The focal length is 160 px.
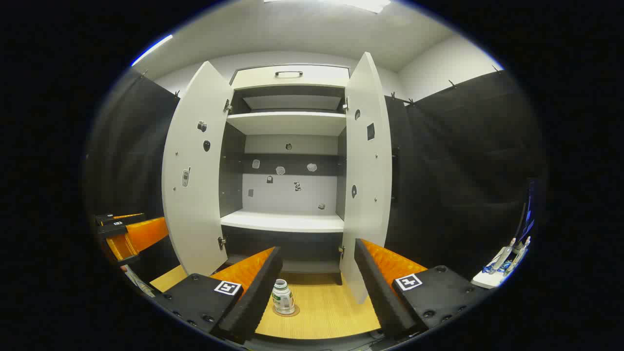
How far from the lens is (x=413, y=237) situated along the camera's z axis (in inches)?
39.49

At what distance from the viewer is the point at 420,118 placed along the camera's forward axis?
3.385 feet

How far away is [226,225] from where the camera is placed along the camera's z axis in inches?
21.59

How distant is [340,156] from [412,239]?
3.349 feet

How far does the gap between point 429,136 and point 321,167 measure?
38.99 inches

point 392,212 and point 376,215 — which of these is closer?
point 376,215

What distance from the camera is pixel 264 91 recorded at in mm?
583

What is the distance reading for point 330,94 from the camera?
629 millimetres

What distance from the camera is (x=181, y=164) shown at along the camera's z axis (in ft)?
0.93

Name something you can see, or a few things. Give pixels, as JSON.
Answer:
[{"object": "bottle", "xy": [282, 297]}]

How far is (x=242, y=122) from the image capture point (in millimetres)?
596

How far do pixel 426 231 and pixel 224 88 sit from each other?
1.59m

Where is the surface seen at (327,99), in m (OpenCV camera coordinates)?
(0.074, -0.457, 0.678)

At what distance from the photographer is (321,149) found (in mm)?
828

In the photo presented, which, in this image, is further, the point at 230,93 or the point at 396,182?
the point at 396,182

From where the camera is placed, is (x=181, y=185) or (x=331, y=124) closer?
(x=181, y=185)

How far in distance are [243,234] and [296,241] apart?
28.8 centimetres

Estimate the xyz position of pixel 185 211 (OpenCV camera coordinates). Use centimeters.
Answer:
(-33.3, 9.6, 29.5)
